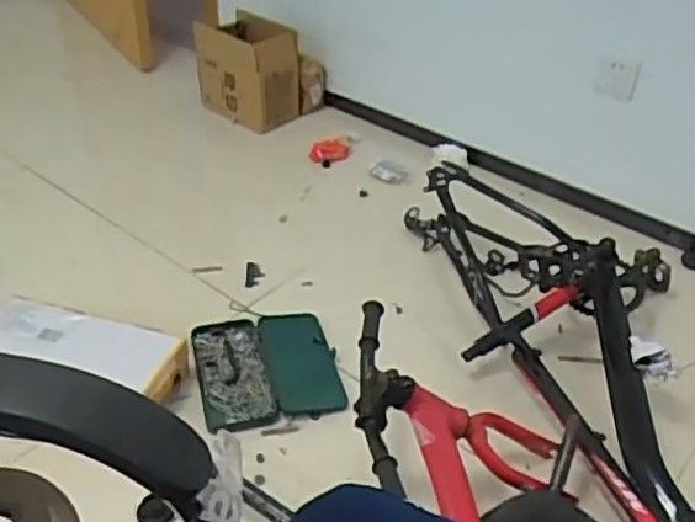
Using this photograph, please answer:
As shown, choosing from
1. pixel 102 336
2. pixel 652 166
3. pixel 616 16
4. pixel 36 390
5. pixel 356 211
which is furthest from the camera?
pixel 356 211

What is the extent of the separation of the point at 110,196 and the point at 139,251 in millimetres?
207

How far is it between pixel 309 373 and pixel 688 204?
2.803ft

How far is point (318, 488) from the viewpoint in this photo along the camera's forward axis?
1.15 metres

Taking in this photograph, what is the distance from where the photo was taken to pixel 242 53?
1.84 meters

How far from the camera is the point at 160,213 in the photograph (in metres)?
1.65

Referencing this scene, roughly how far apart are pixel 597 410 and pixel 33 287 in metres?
1.36

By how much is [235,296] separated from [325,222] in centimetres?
29.9

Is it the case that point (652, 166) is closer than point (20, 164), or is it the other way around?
point (652, 166)

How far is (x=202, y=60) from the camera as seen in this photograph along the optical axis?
199.2cm

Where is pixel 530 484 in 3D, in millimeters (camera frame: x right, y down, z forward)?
(258, 315, 1049)

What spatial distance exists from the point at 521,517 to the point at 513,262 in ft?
2.15

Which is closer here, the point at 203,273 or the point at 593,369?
the point at 593,369

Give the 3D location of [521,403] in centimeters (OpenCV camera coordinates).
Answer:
(32.5, 26.5, 138.7)

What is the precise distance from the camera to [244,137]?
192.1 centimetres

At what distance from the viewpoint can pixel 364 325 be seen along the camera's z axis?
118.6 centimetres

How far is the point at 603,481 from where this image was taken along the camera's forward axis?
3.648 ft

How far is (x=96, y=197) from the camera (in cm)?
172.3

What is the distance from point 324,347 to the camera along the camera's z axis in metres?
1.36

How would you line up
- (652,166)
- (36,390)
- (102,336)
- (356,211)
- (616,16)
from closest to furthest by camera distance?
(36,390), (616,16), (102,336), (652,166), (356,211)

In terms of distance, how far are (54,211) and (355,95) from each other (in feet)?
2.79

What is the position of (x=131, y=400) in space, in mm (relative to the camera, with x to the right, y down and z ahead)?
(-124, 80, 426)

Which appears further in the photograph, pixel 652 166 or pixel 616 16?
pixel 652 166
